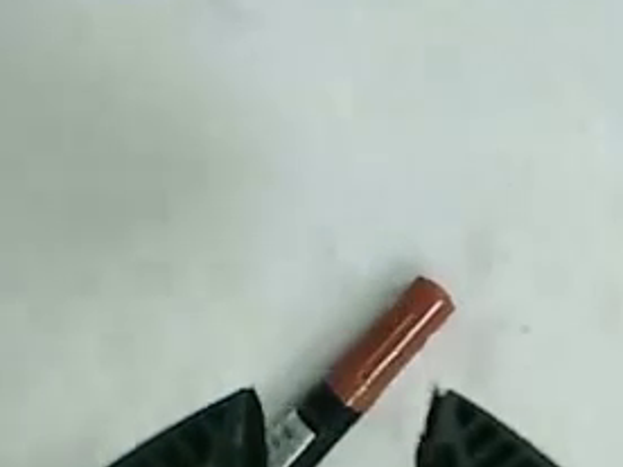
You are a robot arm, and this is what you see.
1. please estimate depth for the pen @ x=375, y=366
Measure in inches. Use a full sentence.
The camera sees the pen @ x=375, y=366 at a depth of 8 inches.
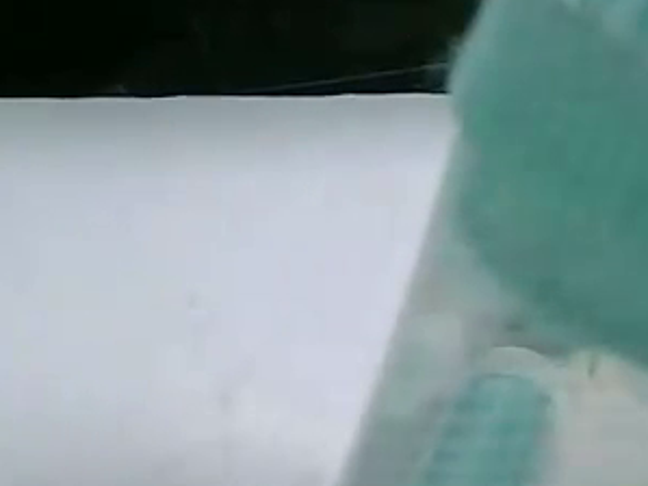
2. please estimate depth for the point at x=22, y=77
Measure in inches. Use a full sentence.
The camera sees the point at x=22, y=77 at a depth of 26 inches.
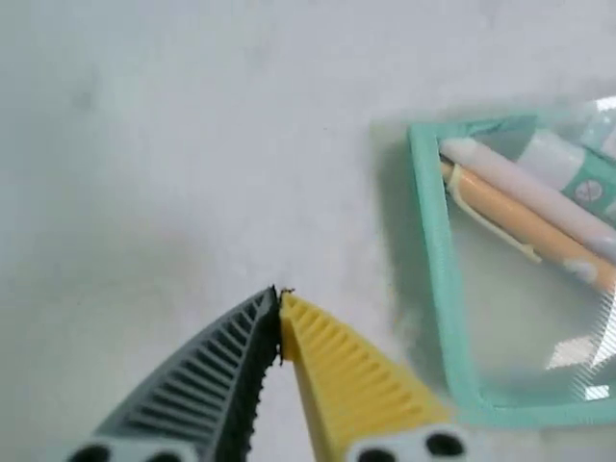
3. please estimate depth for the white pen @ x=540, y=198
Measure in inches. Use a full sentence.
The camera sees the white pen @ x=540, y=198 at a depth of 7 inches.
